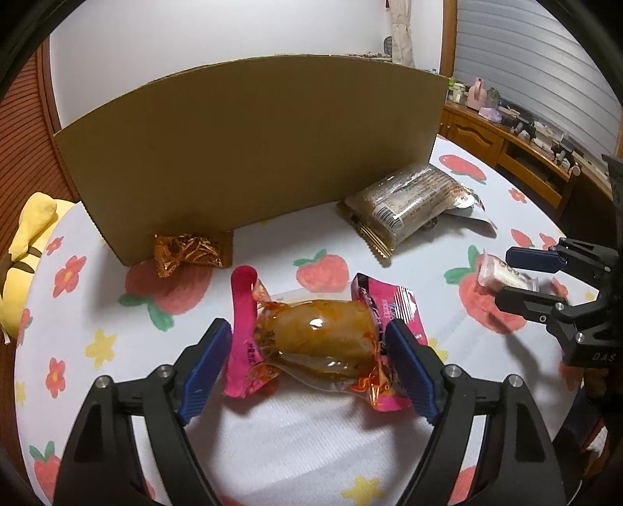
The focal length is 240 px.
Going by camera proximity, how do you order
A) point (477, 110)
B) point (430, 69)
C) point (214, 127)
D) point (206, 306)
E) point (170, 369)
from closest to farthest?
point (170, 369)
point (214, 127)
point (206, 306)
point (477, 110)
point (430, 69)

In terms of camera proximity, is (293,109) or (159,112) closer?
(159,112)

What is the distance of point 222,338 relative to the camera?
9.6 cm

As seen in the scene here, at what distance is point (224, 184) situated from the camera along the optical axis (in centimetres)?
14.4

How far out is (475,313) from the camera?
13.0 centimetres

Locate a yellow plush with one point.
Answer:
(27, 241)

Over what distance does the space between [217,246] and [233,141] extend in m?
0.07

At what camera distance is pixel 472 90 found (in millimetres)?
944

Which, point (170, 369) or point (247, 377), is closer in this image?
point (170, 369)

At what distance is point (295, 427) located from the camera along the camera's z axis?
0.09 m

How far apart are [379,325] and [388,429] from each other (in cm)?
5.4

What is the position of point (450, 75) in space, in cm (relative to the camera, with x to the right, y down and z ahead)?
(107.0, -138.5, 116.9)

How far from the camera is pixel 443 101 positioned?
156 mm

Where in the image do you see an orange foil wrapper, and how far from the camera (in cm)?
[191, 251], 14.5 cm

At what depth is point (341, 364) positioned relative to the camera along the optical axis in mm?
91

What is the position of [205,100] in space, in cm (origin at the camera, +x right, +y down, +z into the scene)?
(-5.5, -8.4, 9.8)

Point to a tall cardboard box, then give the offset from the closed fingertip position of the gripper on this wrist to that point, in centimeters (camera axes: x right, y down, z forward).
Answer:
[253, 156], offset (-3.5, -9.9, 0.8)

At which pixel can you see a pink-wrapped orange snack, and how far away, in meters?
(319, 331), 0.091 meters

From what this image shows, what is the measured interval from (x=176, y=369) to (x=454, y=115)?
1.52 m

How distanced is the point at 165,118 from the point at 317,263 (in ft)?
0.43

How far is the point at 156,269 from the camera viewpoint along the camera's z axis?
0.15 metres
